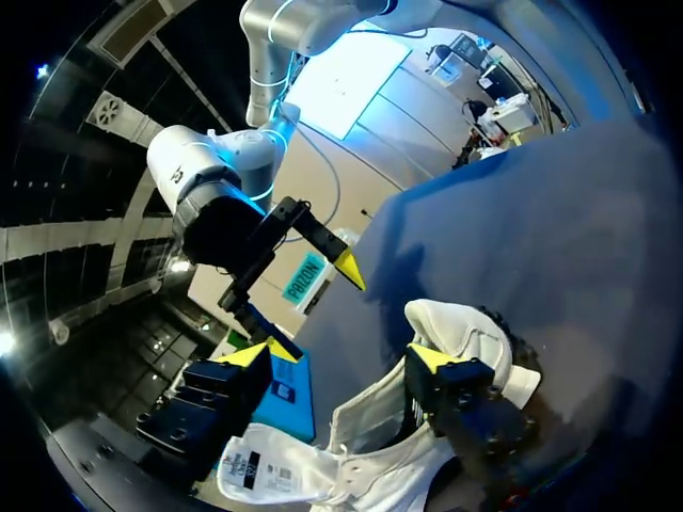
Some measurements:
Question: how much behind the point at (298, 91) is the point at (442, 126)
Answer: It's 0.56 m farther away.

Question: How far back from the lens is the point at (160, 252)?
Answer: The point at (160, 252) sits about 4.18 m away.

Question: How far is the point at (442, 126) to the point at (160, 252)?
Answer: It comes to 6.03 m.

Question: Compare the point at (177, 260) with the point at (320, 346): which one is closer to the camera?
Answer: It's the point at (320, 346).

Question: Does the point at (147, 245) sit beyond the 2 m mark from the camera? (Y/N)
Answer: Y

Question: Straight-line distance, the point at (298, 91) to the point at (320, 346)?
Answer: ~1.92 m

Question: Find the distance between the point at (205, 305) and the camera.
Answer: About 2.29 m from the camera.

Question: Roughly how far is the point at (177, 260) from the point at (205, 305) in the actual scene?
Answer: That's roughly 3.12 m.

